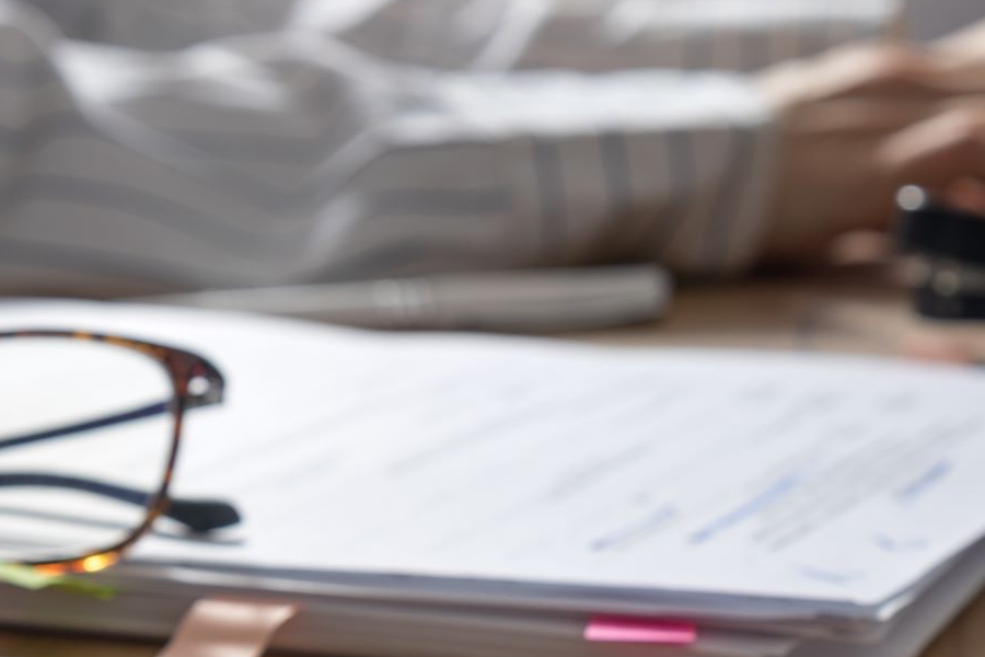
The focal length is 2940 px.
Query: Exceeds 2.4 cm in width: the silver pen on desk at (x=460, y=300)?
Result: no
Query: Give the depth of the silver pen on desk at (x=460, y=300) relative to the camera. (Unit: centimeters) Round it.
Result: 69 cm
